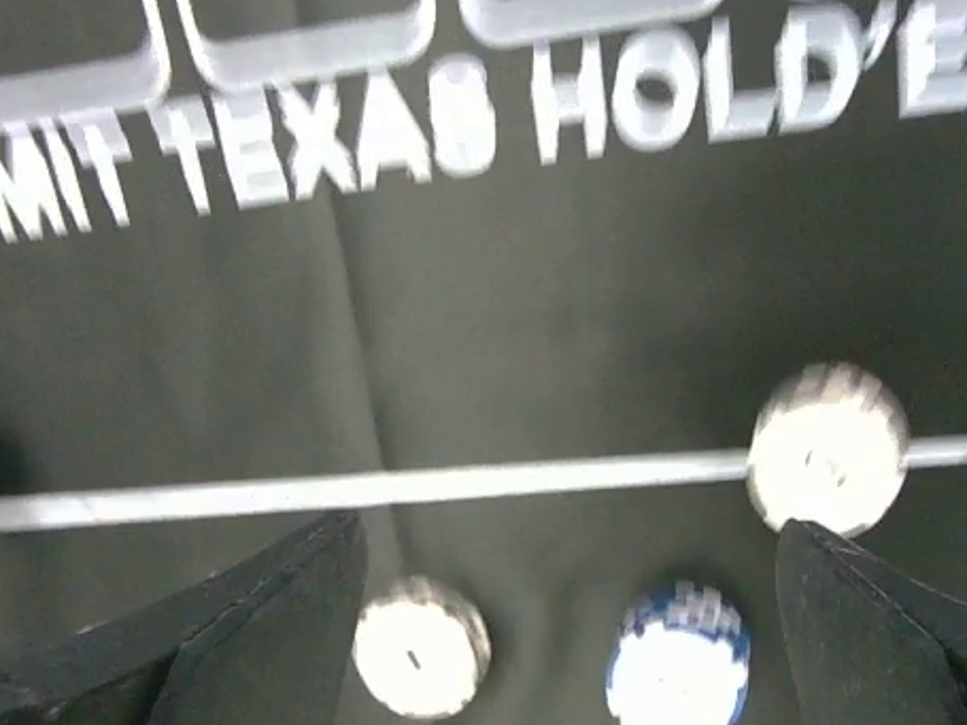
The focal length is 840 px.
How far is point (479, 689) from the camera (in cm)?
28.1
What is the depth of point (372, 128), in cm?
23.1
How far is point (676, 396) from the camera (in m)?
0.241
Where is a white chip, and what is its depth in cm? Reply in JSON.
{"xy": [832, 430], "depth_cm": 21.8}
